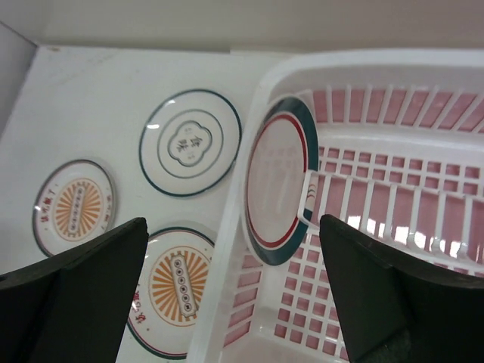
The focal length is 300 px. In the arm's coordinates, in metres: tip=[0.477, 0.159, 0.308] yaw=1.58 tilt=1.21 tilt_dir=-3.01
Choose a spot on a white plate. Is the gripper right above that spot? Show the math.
White plate: at (163, 311)
Going straight down, the gripper lands at: (294, 254)
Gap right in the picture: about -0.202 m
Gap up in the picture: about -0.071 m
Picture right, in the arm's axes = (cos(yaw), sin(yaw)) = (cos(1.58), sin(1.58)) = (-0.009, 1.000)
Picture up, in the arm's axes = (-sin(yaw), cos(yaw)) = (-1.000, -0.009)
Move = gap right * picture right + gap up * picture up = -0.202 * (-0.009, 1.000) + (-0.071) * (-1.000, -0.009) = (0.073, -0.201) m
Target = tip + move = (0.477, 0.159) + (0.073, -0.201) = (0.550, -0.042) m
Distance to move = sqrt(0.073^2 + (-0.201)^2) = 0.214 m
Lined up (within 0.02 m)? 0.214 >= 0.02, so no
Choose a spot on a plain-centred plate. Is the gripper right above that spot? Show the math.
Plain-centred plate: at (284, 151)
Going straight down, the gripper lands at: (294, 254)
Gap right in the picture: about 0.000 m
Gap up in the picture: about 0.116 m
Picture right, in the arm's axes = (cos(yaw), sin(yaw)) = (cos(1.58), sin(1.58)) = (-0.009, 1.000)
Picture up, in the arm's axes = (-sin(yaw), cos(yaw)) = (-1.000, -0.009)
Move = gap right * picture right + gap up * picture up = 0.000 * (-0.009, 1.000) + 0.116 * (-1.000, -0.009) = (-0.116, -0.001) m
Target = tip + move = (0.477, 0.159) + (-0.116, -0.001) = (0.361, 0.158) m
Distance to move = sqrt((-0.116)^2 + (-0.001)^2) = 0.116 m
Lined up (within 0.02 m)? 0.116 >= 0.02, so no
